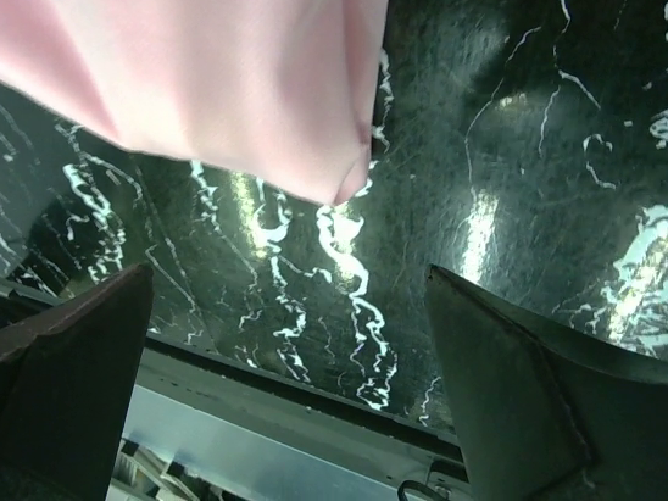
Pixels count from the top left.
I need the distance from the fingertips to the pink cloth at (216, 40). Report lengths in meters. Use a full sentence.
Answer: Measured from the fingertips, the pink cloth at (216, 40) is 0.072 m away.
